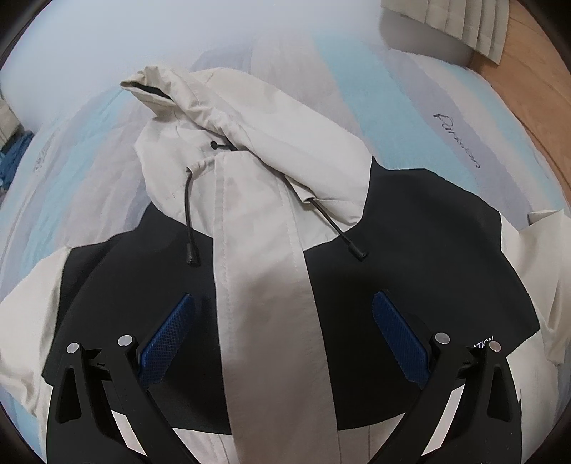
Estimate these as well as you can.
In terms of distance to the camera, between the striped bed sheet at (392, 89) and pixel (320, 153) the larger belongs to the striped bed sheet at (392, 89).
The scene depth at pixel (346, 242) is 14.7 centimeters.
As the crow flies, the striped bed sheet at (392, 89) to pixel (131, 223) is 47.0 centimeters.
The estimated depth of pixel (445, 136) from the camera is 25.9 centimeters.
The scene depth at pixel (395, 256) is 13.8 centimeters.
Pixel (327, 84) sits 30.7 centimeters from the camera.
